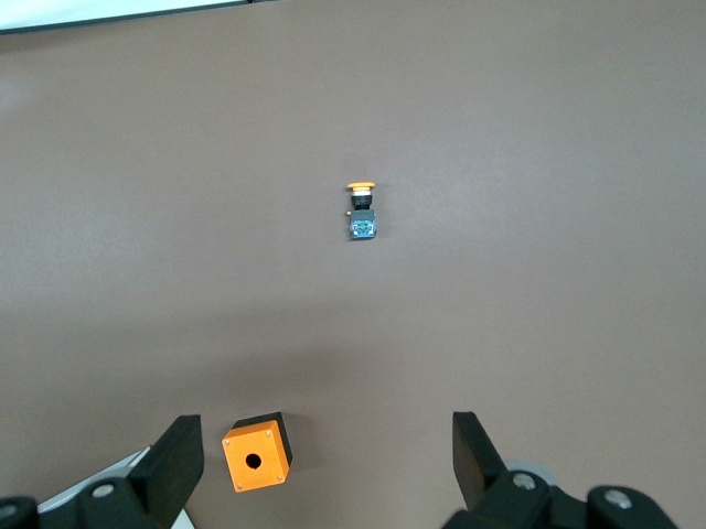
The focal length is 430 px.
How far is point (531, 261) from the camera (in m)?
0.614
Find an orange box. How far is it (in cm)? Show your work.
Pixel: (256, 452)
Edges: (226, 460), (285, 447)
Size in pixels = √((285 - 226)² + (460 - 447)²) = 60 px
True size ≈ 8.1 cm
Distance = focal length × true size / size in pixels = 430 × 8.1 / 60 = 58.0 cm
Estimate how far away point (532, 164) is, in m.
0.606
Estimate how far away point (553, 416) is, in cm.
62.4
